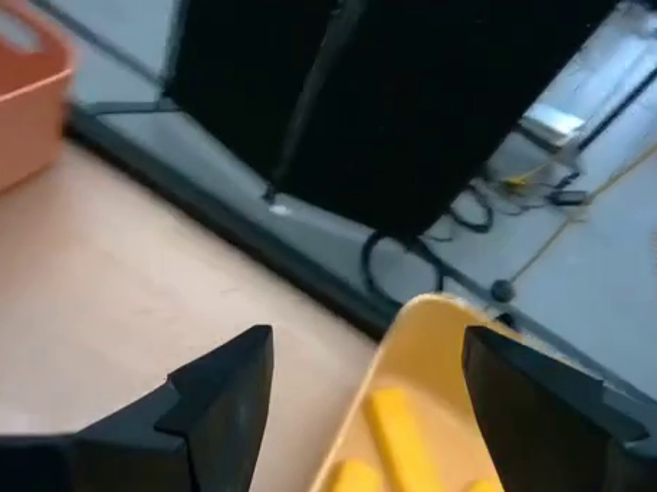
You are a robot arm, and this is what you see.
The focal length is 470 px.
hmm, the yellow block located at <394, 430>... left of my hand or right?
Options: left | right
right
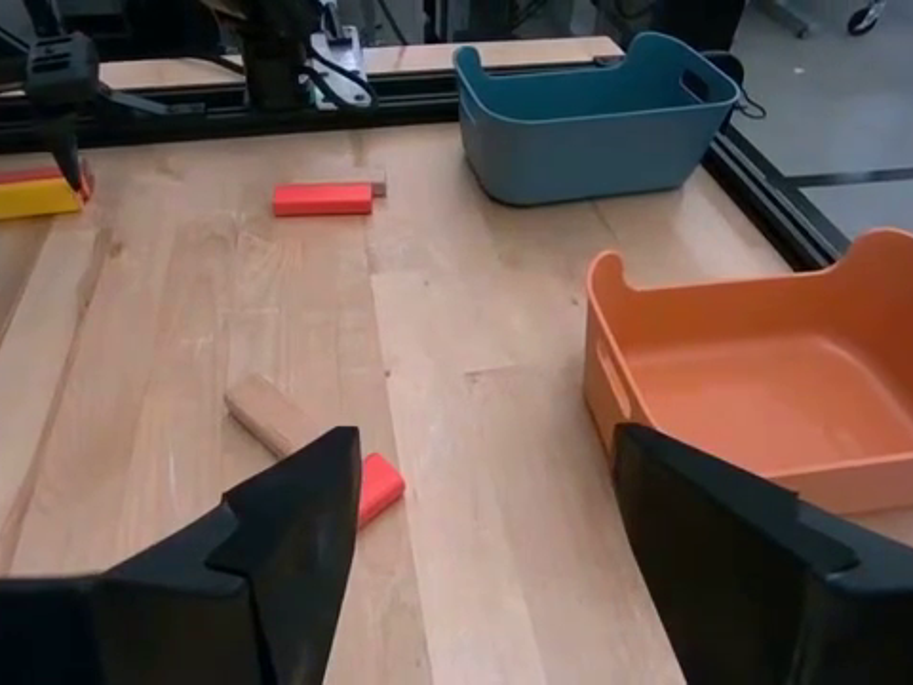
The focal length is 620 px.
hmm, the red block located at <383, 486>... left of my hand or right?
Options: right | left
left
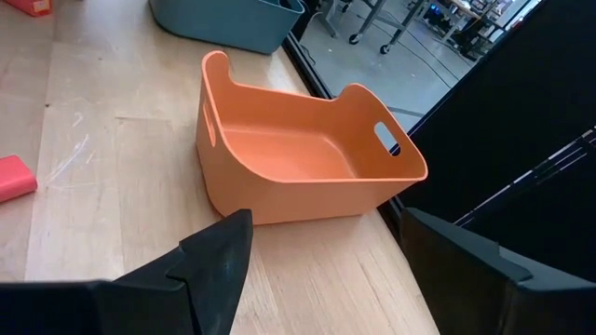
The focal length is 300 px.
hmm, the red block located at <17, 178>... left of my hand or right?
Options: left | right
left
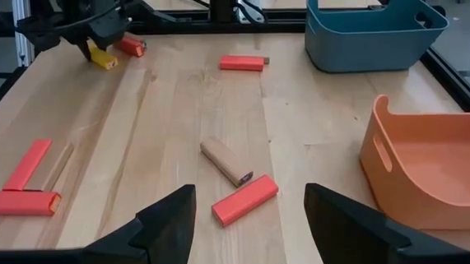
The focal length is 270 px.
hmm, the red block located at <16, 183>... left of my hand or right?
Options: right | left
left
